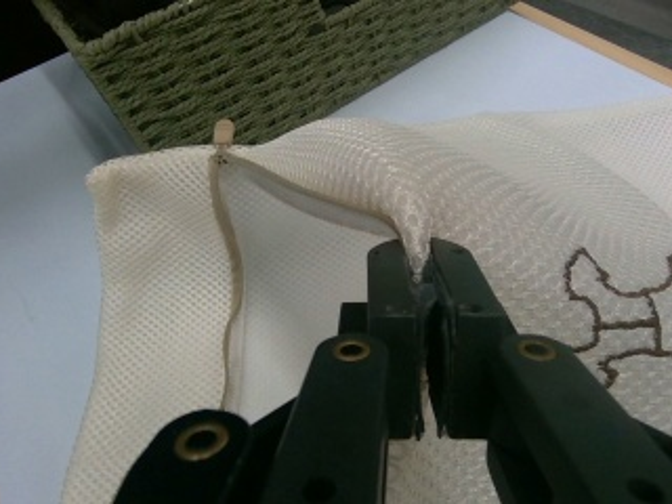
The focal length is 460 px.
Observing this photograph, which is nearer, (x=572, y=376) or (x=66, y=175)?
(x=572, y=376)

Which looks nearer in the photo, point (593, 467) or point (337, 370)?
point (593, 467)

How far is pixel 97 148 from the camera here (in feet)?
1.288

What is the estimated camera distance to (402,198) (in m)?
0.148

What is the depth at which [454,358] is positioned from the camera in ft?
0.260

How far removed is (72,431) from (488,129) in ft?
1.004

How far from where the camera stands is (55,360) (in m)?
0.292

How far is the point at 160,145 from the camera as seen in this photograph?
0.999ft

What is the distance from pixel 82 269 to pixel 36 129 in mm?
174

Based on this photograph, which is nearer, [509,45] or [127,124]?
[127,124]

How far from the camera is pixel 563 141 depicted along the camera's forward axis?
287mm

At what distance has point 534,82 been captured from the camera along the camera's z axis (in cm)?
35.1

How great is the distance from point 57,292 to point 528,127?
0.332m

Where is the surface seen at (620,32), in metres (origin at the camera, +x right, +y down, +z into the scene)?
(0.816, -0.631, 1.232)

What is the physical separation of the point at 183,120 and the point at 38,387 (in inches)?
7.18

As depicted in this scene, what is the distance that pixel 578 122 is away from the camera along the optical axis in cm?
29.9

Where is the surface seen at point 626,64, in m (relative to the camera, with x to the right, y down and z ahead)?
(0.235, -0.152, 0.346)
